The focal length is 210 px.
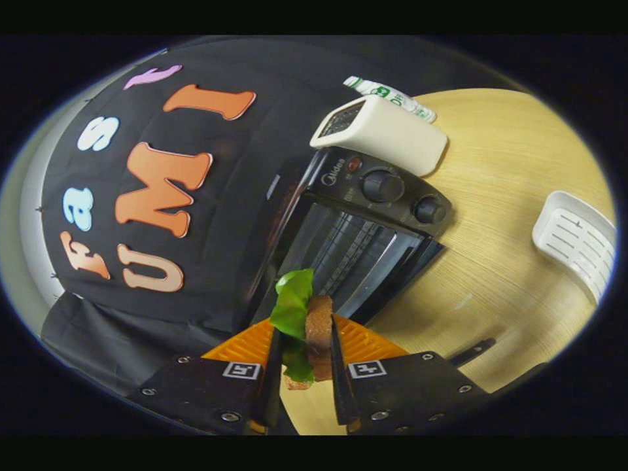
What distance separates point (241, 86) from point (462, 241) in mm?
677

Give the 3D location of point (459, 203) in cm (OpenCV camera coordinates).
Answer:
(19.2, -4.9, 22.5)

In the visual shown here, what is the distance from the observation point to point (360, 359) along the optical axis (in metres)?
0.08

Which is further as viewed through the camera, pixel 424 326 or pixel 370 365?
pixel 424 326

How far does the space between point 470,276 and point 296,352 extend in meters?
0.20

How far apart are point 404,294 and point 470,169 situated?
222 mm

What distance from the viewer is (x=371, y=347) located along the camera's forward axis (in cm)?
9.5

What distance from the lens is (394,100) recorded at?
244 millimetres

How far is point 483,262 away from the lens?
0.17 m

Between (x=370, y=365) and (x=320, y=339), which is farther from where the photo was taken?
(x=320, y=339)

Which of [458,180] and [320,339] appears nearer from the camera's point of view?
[320,339]

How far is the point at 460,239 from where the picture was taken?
0.21 metres

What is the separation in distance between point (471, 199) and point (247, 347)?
0.29 meters

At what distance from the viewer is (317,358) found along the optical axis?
0.11 m

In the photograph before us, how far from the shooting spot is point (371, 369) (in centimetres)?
6.7

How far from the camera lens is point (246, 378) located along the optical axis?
0.06m

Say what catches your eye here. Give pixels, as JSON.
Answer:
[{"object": "white toaster", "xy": [382, 135]}, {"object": "light wooden table", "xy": [502, 216]}, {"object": "black toaster oven", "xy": [365, 223]}, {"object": "food", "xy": [317, 326]}, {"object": "wire rack", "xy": [349, 252]}, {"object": "white slotted rack", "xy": [577, 242]}]

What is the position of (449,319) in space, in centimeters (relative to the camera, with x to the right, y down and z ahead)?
(15.4, 10.7, 18.2)
